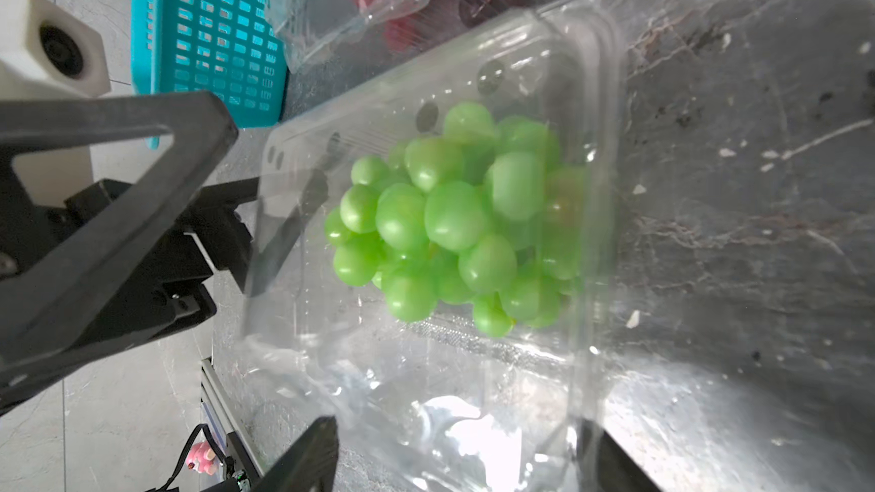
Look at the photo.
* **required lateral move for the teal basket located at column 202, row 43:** left
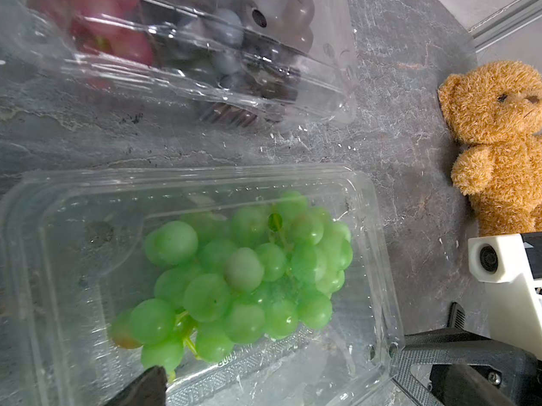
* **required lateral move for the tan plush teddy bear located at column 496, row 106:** right
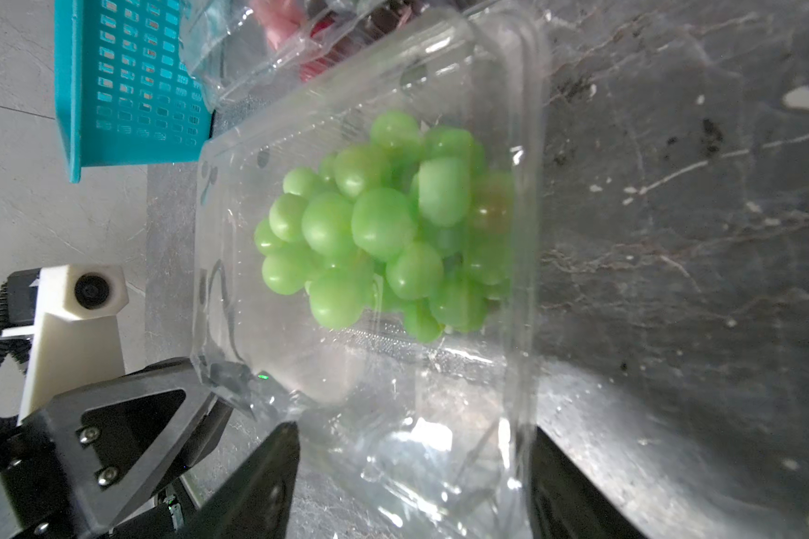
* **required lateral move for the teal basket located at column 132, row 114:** left
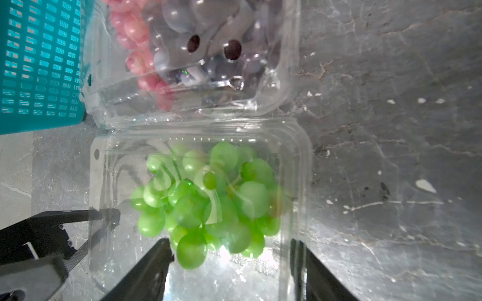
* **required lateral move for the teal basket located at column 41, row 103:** left
